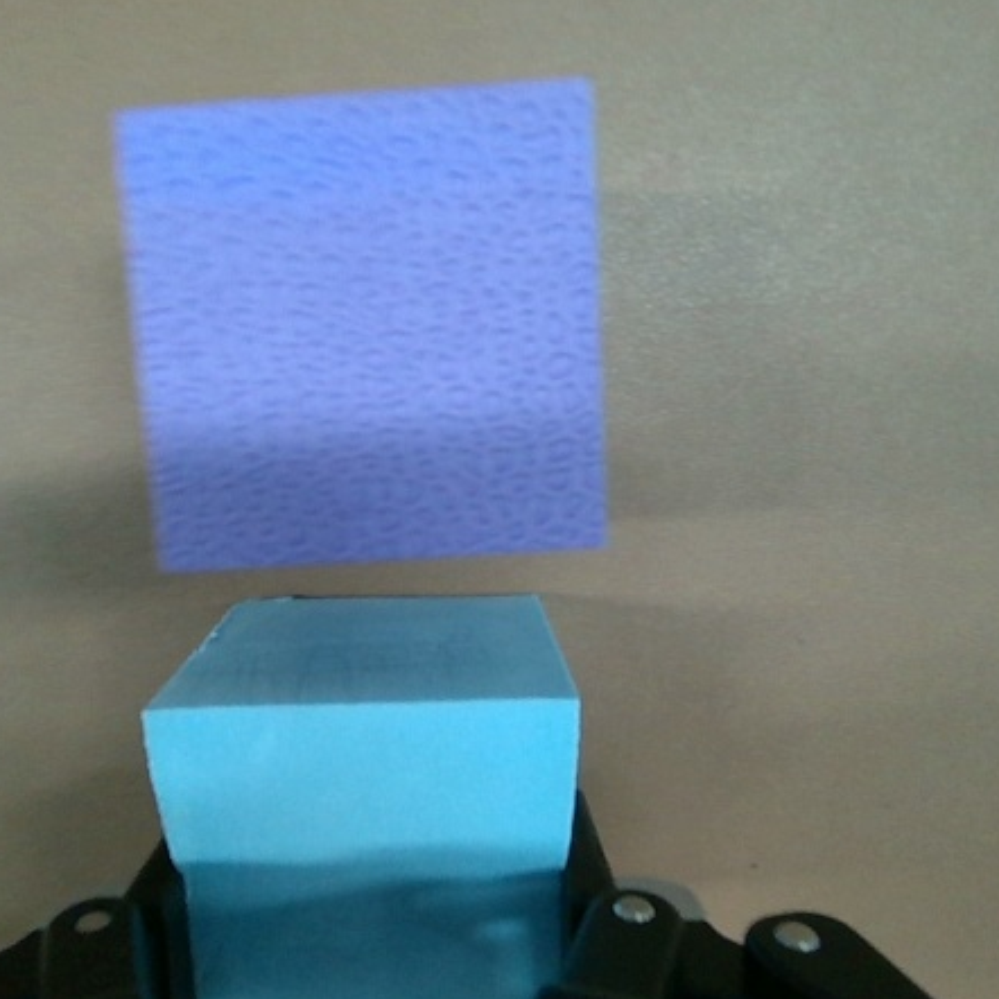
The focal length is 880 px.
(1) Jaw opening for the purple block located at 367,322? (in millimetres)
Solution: Approximately 58mm.
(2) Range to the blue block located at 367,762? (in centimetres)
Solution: 12.1cm.
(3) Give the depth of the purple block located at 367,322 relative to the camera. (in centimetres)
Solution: Somewhere near 10.9cm.
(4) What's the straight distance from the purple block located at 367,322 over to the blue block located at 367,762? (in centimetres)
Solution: Straight line: 5.9cm.
